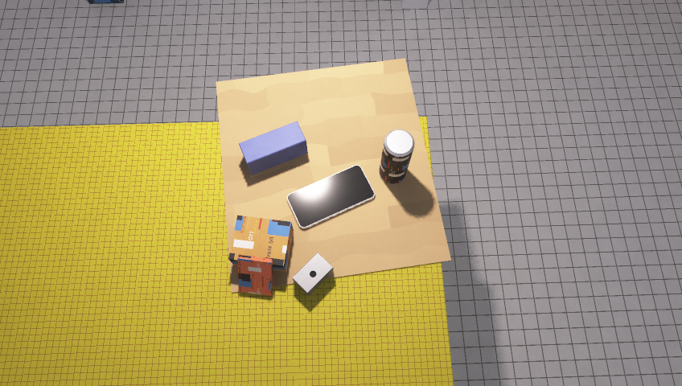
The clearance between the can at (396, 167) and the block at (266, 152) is 14.5 cm.
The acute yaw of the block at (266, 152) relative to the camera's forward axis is 66°.
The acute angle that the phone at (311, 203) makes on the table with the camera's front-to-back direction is 64°.
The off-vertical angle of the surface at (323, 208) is 90°.
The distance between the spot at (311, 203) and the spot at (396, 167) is 17.7 cm.
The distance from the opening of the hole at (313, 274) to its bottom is 1.4 cm.
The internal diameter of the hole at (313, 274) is 1.2 cm.
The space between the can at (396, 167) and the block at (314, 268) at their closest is 19.6 cm.
